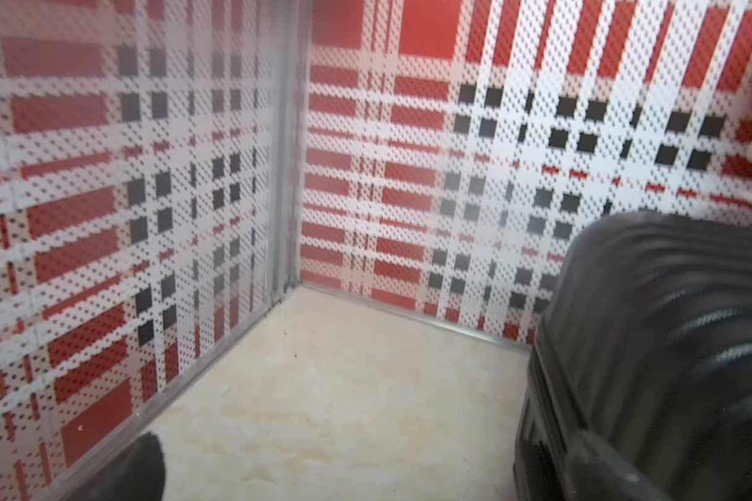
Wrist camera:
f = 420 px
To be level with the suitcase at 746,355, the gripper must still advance 48mm.
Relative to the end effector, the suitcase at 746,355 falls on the right.
